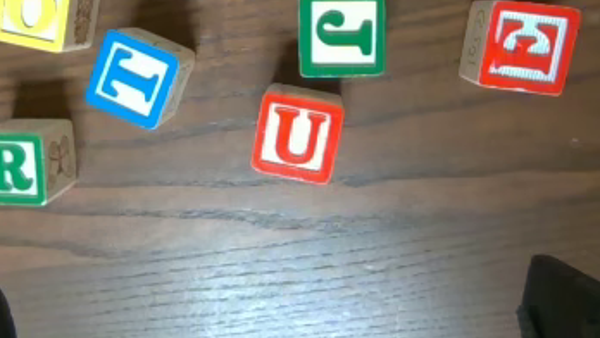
(1) Suppose the red-framed cube seen at (521, 33) slid a tiny bit left within the picture. Would its on-screen distance from the green-lettered cube seen at (342, 49) grow?
Solution: no
(2) If a cover slid in from the right edge of the image, would the green-lettered cube seen at (342, 49) be hidden after or before the red-framed cube seen at (521, 33)?
Solution: after
